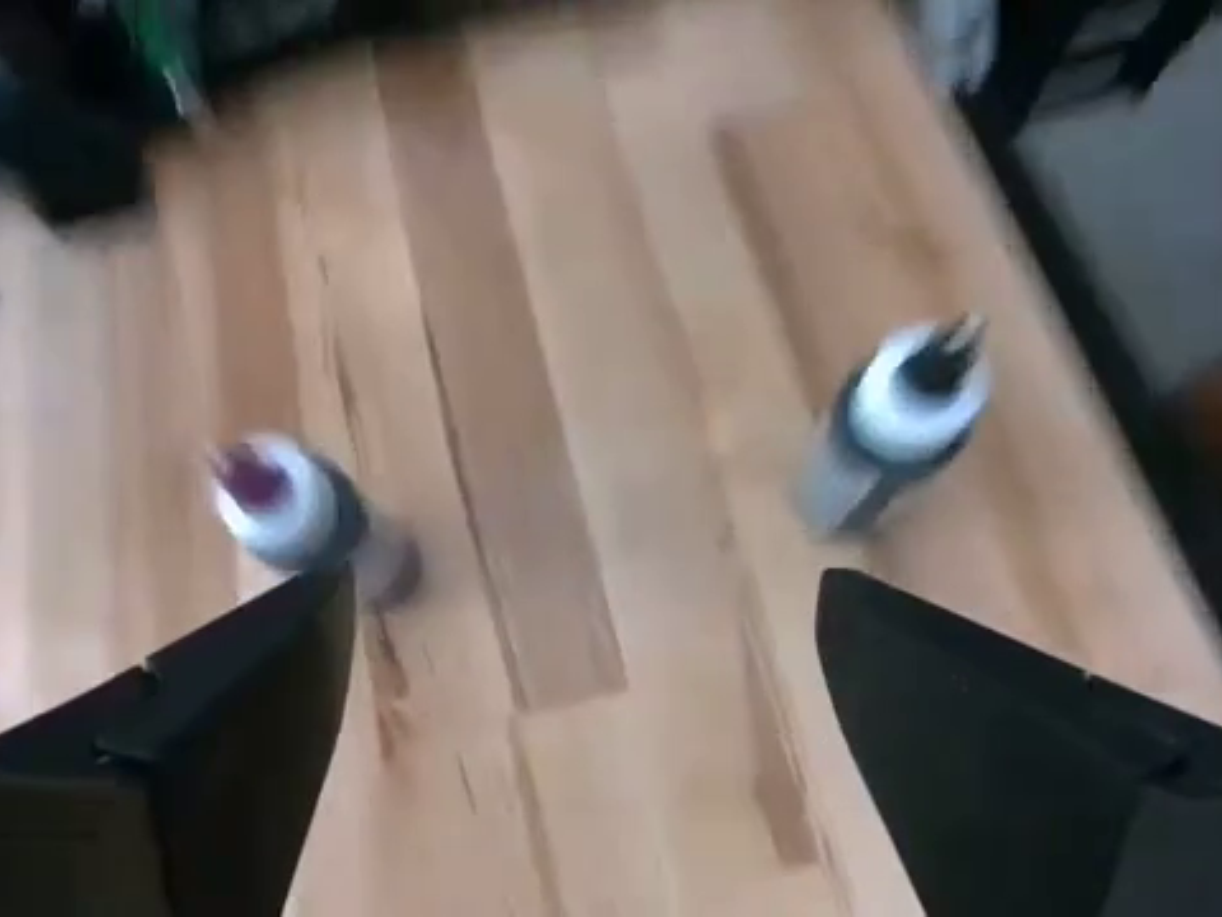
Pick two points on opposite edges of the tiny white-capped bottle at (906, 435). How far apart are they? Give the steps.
Physical size ≈ 3.1 cm
Endpoints: (847, 382), (940, 465)
Size in the image = sqrt((940 - 847)^2 + (465 - 382)^2) = 125 px
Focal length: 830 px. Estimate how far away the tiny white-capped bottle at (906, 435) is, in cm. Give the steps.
Depth = focal length * physical size / size in the image = 830 * 3.1 / 125 = 20.6 cm
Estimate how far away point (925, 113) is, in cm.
33.5
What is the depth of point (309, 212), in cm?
36.1
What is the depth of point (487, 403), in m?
0.32
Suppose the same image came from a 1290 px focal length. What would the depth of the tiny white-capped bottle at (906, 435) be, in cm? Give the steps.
Depth = focal length * physical size / size in the image = 1290 * 3.1 / 125 = 32.0 cm
